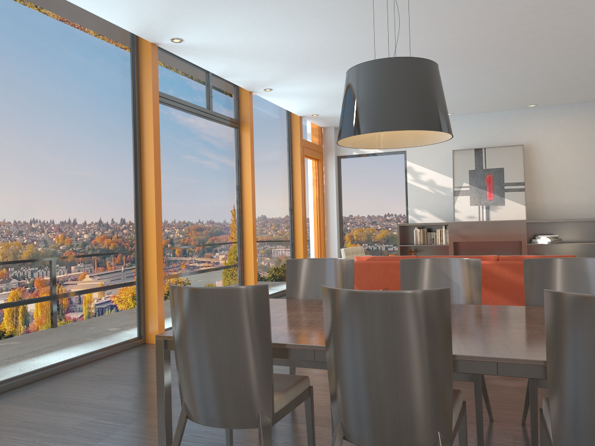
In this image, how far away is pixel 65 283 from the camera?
4.49 m

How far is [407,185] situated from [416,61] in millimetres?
7779

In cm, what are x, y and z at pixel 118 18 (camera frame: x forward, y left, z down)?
(475, 165, -184)

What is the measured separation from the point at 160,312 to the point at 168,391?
3132 mm

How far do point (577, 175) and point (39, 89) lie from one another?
8348 millimetres

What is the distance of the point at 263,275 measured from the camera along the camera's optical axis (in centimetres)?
814

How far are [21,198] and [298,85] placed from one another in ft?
13.6

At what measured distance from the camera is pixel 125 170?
5.25 m

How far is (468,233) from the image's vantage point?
350 inches

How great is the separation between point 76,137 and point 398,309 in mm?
3883

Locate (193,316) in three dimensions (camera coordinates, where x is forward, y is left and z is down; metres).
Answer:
(2.04, 0.41, 0.39)

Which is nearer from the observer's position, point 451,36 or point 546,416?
point 546,416

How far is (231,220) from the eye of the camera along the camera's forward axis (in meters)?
7.25

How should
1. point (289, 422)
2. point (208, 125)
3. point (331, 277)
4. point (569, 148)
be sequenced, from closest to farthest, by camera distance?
point (289, 422) → point (331, 277) → point (208, 125) → point (569, 148)

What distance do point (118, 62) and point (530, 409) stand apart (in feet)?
15.5

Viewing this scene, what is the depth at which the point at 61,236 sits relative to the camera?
4.47 m

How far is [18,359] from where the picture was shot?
13.3 feet

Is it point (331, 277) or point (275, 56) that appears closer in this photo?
point (331, 277)

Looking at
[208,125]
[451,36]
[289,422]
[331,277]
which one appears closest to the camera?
[289,422]

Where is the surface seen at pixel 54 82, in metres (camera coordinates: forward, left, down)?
(4.45, 2.10, -1.18)

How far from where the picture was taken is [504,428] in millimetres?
2947

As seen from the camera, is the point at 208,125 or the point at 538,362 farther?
the point at 208,125

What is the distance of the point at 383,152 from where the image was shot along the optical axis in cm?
1017
